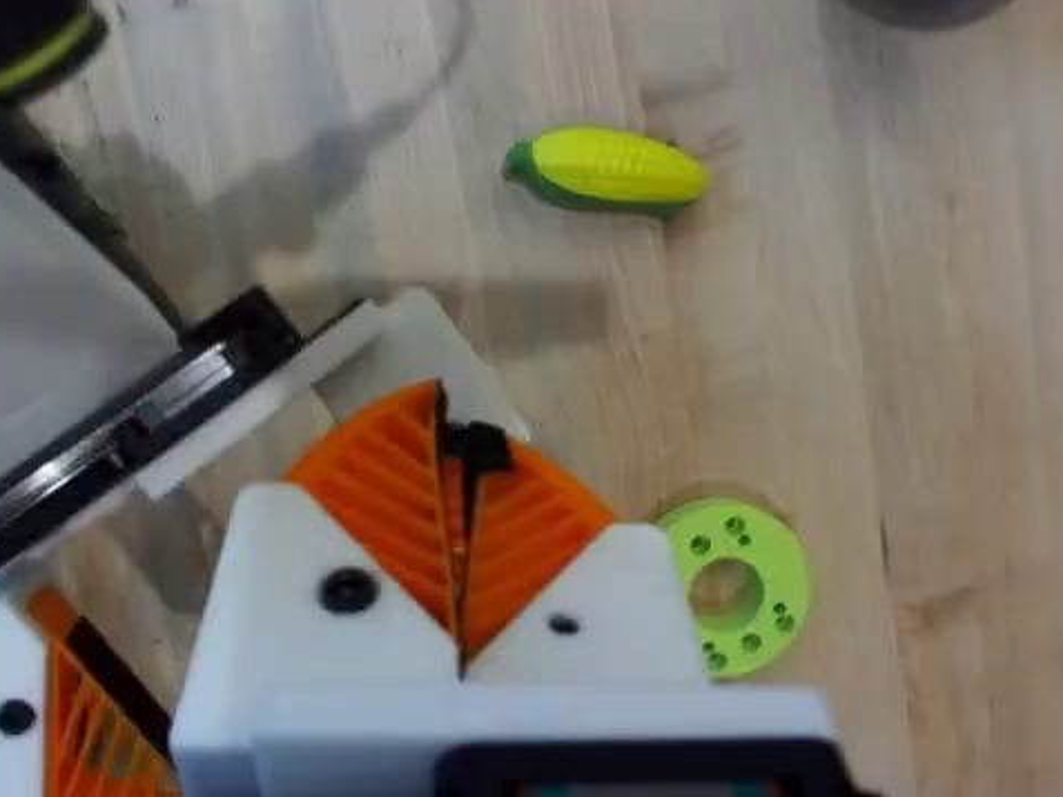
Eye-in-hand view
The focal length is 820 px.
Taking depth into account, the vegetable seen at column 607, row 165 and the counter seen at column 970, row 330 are 8.4 inches apart.
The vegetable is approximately 1.4 inches in width.
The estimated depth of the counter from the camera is 16.3 inches.
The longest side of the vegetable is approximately 3.6 inches.
